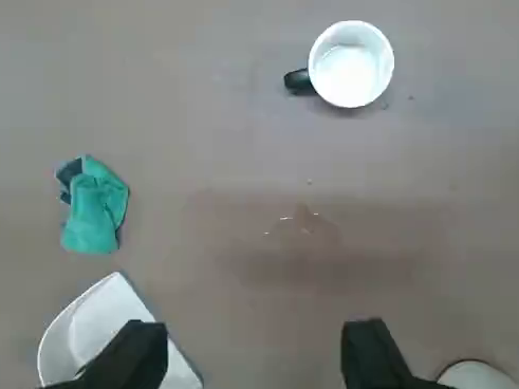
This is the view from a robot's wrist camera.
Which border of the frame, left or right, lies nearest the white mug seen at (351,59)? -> right
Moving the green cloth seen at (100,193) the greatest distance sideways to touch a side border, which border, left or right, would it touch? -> right
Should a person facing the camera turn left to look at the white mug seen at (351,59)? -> yes
